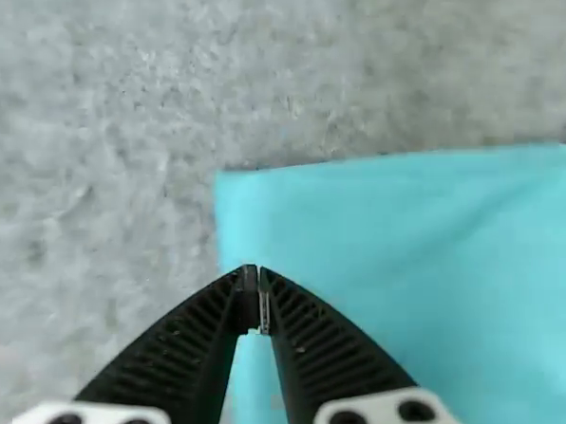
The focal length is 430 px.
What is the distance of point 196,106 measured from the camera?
169 mm

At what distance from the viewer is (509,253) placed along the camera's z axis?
0.611 feet

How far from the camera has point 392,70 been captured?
0.597 feet

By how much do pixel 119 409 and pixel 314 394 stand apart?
0.035 metres

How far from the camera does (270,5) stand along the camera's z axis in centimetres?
17.3

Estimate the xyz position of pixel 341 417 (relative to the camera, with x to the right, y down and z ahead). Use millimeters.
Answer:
(10, 35, 75)

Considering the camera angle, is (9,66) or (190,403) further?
(9,66)

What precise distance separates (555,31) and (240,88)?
0.470ft

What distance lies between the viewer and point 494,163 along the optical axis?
0.183 metres

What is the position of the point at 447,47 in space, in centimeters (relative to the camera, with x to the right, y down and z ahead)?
(7.0, -7.0, 18.6)

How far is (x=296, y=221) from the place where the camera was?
17.1cm

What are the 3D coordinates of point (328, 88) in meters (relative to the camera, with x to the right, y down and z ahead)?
(0.019, -0.051, 0.178)

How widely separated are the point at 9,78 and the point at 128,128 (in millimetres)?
46

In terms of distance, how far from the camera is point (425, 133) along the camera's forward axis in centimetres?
18.5

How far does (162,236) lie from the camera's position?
16.9cm

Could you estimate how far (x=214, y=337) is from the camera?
0.098 meters

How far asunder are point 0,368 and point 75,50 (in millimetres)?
123

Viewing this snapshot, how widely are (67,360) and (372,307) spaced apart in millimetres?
121

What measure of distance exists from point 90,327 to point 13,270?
3.5 centimetres

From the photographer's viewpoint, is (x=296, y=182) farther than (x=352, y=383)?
Yes

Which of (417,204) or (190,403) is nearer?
(190,403)
